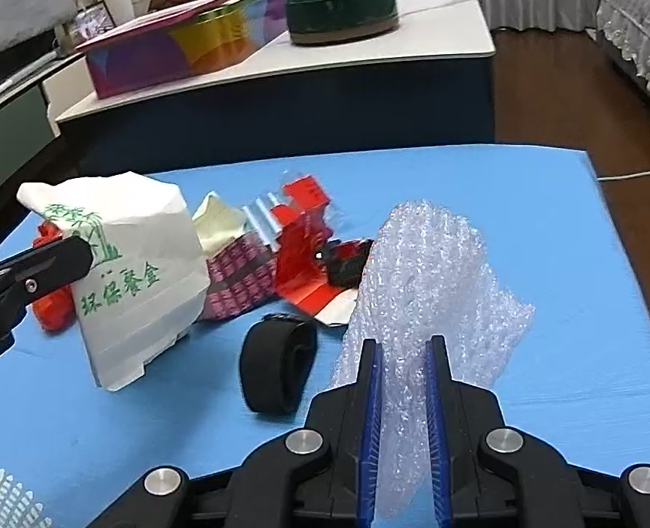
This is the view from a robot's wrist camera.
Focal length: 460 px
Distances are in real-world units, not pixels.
Tell me the distance between the point at <563, 496> and the point at <617, 354>.
About 0.217 metres.

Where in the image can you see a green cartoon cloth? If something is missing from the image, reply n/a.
n/a

is there a blue mat here
yes

